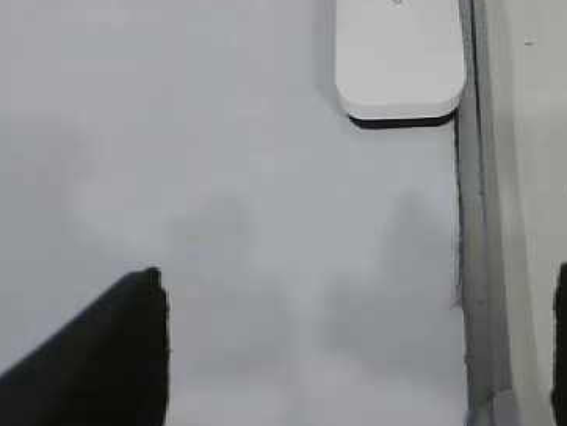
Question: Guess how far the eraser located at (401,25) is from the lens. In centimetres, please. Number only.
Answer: 35.3

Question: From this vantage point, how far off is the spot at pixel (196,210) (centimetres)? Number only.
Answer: 35.0

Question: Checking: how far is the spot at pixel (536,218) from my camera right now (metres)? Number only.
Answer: 0.336

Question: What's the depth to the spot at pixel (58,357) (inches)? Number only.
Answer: 3.8

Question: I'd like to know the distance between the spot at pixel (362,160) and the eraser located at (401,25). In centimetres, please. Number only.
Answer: 6.6

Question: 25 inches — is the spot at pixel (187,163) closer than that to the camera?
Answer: yes

